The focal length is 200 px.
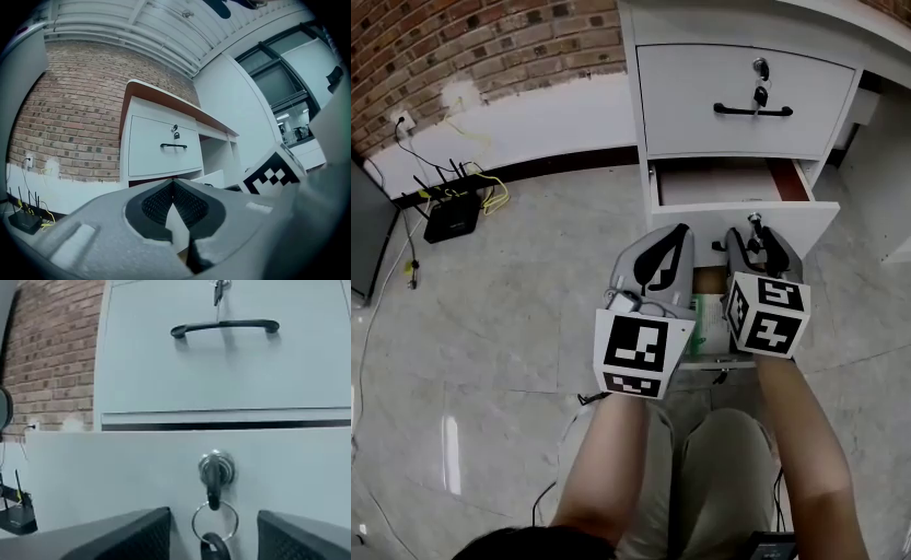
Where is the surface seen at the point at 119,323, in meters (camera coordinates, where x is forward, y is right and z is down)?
(0.237, -0.074, -0.120)

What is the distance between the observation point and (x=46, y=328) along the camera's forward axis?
3.389 ft

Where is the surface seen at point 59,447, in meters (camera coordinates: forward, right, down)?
(0.143, -0.088, 0.020)

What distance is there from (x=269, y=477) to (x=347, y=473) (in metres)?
0.050

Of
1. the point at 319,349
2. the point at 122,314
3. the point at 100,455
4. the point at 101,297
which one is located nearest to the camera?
the point at 100,455

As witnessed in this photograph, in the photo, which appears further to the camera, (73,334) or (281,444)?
(73,334)

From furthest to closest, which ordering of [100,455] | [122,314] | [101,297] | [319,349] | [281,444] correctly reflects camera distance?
[101,297] > [122,314] > [319,349] > [100,455] > [281,444]

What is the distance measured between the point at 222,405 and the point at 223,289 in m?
0.137

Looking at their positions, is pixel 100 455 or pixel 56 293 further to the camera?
pixel 56 293

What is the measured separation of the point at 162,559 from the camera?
10.3cm

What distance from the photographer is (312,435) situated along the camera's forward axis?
0.313 ft

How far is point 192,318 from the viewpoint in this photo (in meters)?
0.208

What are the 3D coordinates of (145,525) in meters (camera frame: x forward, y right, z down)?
(0.093, -0.016, 0.052)

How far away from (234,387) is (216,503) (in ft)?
0.415

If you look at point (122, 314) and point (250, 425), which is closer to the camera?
point (250, 425)

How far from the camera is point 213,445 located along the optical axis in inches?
4.37

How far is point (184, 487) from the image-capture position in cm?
11.6

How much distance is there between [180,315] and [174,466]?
0.176 metres

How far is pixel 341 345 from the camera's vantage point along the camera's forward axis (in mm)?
158

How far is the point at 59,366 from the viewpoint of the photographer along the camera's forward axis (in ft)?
3.226

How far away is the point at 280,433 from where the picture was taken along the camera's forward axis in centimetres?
10.1

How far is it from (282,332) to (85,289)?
3.830 ft

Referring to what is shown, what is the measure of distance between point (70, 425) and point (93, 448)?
935 millimetres
